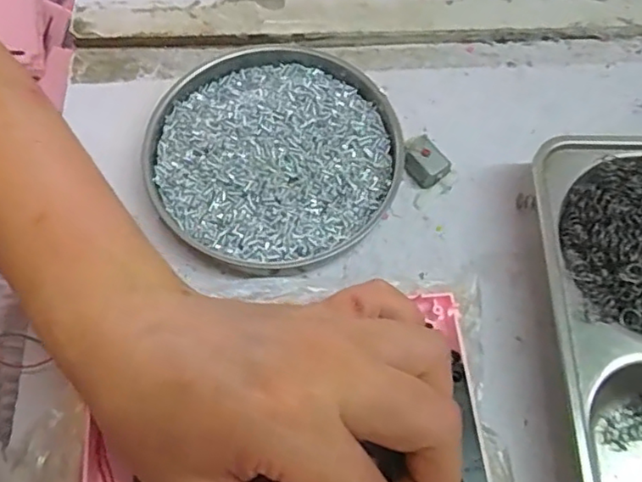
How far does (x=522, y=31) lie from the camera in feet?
1.284

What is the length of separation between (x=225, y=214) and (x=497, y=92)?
0.610 feet

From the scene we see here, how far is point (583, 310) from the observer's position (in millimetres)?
288

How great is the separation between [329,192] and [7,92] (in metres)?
0.160

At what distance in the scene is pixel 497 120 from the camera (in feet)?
1.217

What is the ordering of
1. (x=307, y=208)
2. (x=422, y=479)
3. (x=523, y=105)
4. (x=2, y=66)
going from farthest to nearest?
(x=523, y=105) > (x=307, y=208) > (x=2, y=66) > (x=422, y=479)

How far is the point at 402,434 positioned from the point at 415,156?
7.23 inches

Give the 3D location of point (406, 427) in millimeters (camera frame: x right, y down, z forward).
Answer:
(27, 59, 196)

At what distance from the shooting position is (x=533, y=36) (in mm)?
391

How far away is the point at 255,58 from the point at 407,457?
0.251m

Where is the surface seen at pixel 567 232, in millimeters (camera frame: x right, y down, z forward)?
(124, -4, 311)

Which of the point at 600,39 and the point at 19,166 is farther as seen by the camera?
the point at 600,39

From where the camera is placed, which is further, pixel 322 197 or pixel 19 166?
pixel 322 197

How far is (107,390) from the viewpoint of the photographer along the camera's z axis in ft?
0.688

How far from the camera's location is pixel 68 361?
0.220 m

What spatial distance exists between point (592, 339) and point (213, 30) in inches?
11.00

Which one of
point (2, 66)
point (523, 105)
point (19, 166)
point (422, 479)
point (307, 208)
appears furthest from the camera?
point (523, 105)

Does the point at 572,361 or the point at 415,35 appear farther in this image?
the point at 415,35

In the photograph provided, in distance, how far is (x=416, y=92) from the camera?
379 millimetres

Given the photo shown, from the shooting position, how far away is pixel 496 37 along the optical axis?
1.287ft

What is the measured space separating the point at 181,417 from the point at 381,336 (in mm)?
72

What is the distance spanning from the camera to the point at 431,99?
378 mm

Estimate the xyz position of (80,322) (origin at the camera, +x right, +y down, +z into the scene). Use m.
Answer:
(-0.085, 0.029, 0.219)
